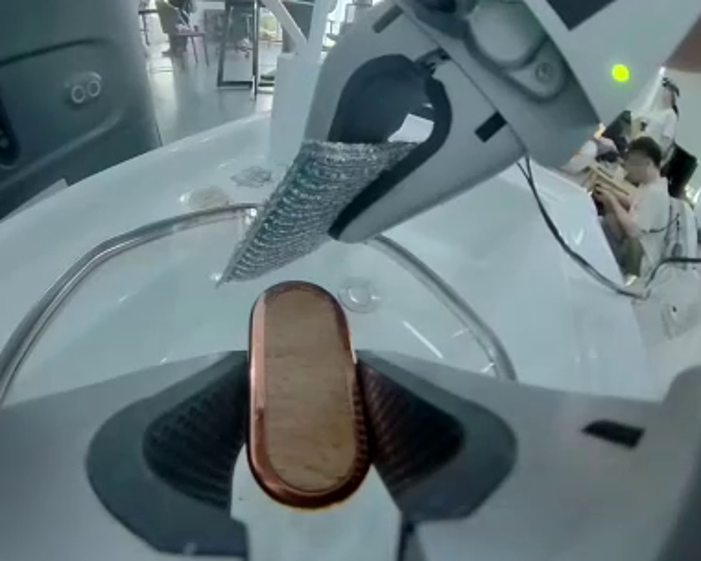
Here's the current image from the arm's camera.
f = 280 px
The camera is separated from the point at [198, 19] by two thousand seventy-six millimetres.
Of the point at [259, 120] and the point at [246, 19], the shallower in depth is the point at [259, 120].
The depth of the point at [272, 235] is one hundred thirteen millimetres.
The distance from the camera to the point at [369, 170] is one hundred twenty millimetres.
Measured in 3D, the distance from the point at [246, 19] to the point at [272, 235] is three thousand three hundred eighty-seven millimetres.
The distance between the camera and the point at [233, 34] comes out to two thousand thirty-one millimetres.
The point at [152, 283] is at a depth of one hundred sixty-one millimetres.
